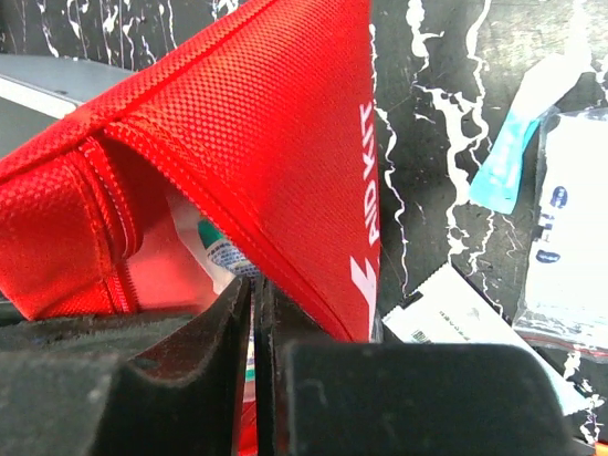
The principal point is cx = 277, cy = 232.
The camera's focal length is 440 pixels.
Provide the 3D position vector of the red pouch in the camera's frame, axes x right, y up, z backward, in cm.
(-0.5, 2.5, -9.6)

